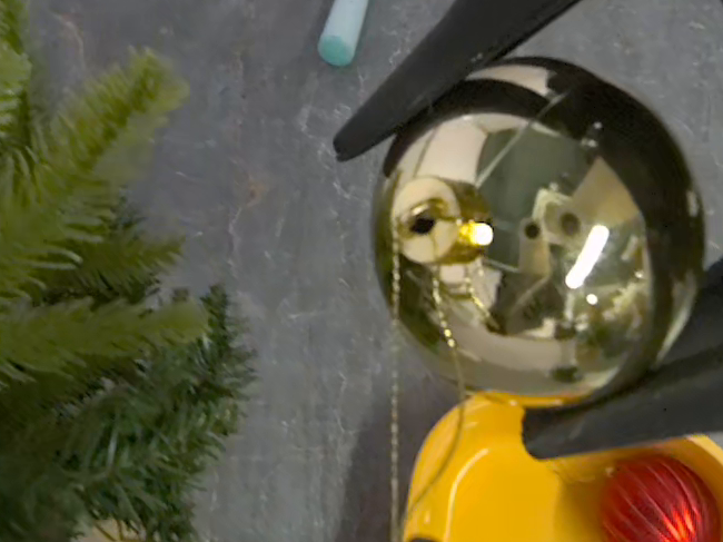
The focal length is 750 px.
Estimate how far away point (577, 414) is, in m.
0.13
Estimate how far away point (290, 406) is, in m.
0.45
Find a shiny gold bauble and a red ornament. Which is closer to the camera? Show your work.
Shiny gold bauble: pixel (535, 197), depth: about 11.0 cm
Red ornament: pixel (661, 509), depth: about 36.9 cm
Depths: 11.0 < 36.9
Closer: shiny gold bauble
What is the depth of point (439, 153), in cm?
11.7
